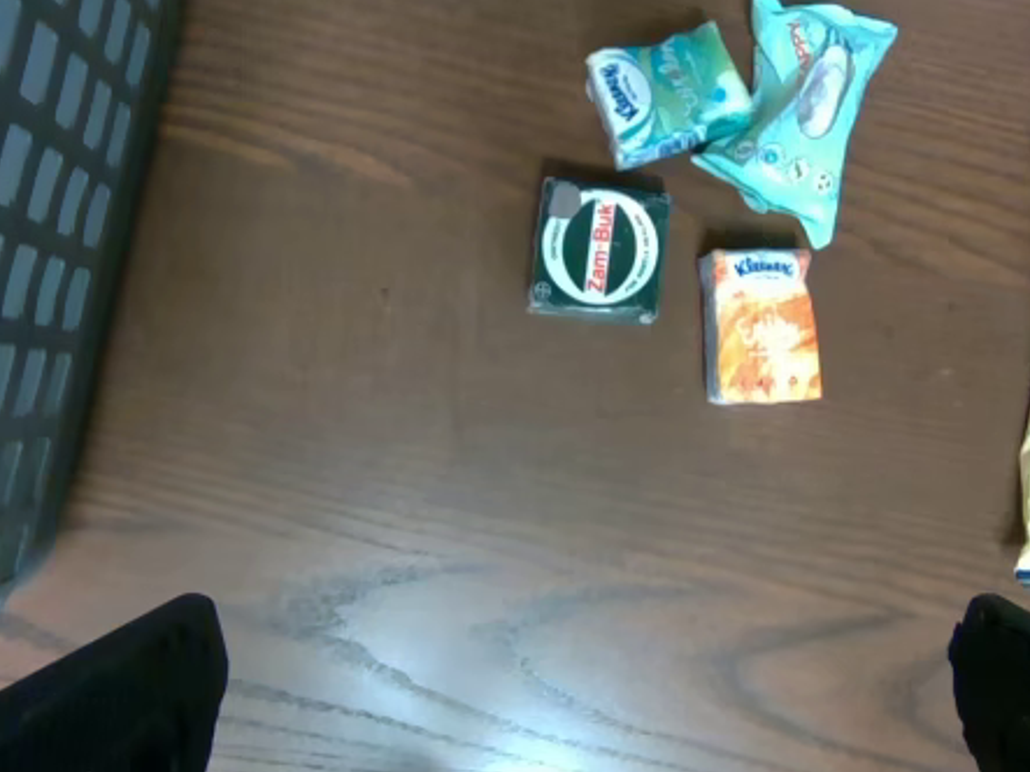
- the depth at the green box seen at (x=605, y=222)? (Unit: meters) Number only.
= 0.362
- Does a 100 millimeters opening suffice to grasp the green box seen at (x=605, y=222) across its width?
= Yep.
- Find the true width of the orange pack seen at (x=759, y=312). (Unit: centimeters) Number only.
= 5.1
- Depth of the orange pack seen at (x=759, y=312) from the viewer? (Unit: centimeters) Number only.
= 35.7
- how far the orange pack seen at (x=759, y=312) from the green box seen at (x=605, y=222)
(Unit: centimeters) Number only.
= 8.5
